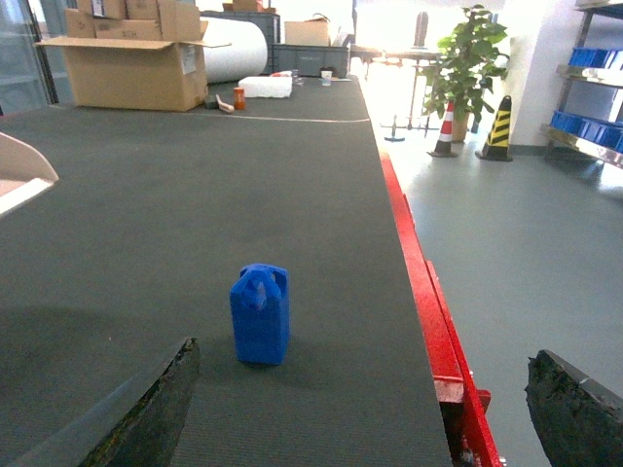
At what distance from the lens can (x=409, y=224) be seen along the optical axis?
0.659 meters

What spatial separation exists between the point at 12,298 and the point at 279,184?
50.0cm

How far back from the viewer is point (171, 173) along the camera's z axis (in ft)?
2.823

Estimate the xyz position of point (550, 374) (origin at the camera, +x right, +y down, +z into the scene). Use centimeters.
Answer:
(5.3, 3.1, 8.8)

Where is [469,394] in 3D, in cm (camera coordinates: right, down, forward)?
(13.4, 13.7, 34.5)

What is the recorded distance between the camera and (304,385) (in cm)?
34.7

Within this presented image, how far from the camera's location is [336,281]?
49.8cm

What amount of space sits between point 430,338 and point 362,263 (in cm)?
15.8

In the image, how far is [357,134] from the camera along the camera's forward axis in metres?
1.233

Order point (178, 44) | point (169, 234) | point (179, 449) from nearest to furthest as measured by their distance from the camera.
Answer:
point (179, 449)
point (169, 234)
point (178, 44)

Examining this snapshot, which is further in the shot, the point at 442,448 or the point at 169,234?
the point at 169,234

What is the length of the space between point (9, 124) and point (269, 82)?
108.7 centimetres

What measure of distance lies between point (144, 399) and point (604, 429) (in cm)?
8.7

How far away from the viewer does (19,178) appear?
0.396 m

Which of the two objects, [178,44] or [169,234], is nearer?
[169,234]

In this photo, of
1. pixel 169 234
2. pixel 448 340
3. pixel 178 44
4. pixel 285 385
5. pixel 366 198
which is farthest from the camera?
pixel 178 44

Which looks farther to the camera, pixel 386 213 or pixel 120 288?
pixel 386 213

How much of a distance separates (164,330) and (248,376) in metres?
0.116

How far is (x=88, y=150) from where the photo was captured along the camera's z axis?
0.992 meters

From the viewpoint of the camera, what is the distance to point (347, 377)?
14.02 inches

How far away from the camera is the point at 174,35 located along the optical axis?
1388mm

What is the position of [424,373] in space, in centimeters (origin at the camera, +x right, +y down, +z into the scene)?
(9.9, 12.4, 36.3)

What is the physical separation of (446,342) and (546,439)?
0.332 metres
